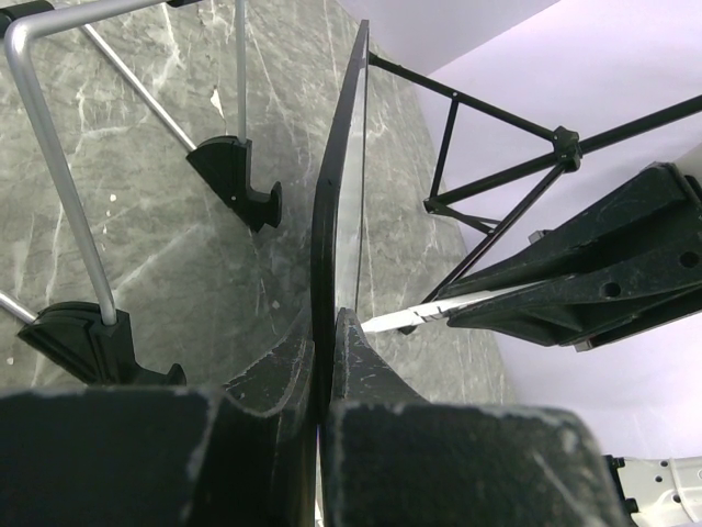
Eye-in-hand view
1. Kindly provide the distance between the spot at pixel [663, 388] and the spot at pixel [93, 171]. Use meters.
They're about 0.859 metres apart.
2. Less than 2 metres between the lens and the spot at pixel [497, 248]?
Yes
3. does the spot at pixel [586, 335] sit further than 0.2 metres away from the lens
Yes
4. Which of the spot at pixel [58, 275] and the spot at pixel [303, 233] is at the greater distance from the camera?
That would be the spot at pixel [303, 233].
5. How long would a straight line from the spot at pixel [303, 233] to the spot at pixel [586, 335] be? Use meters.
0.226 metres
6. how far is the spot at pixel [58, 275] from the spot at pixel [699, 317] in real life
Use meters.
The distance is about 0.858 metres.
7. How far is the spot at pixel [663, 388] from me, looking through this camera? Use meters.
I'd say 0.711 metres.
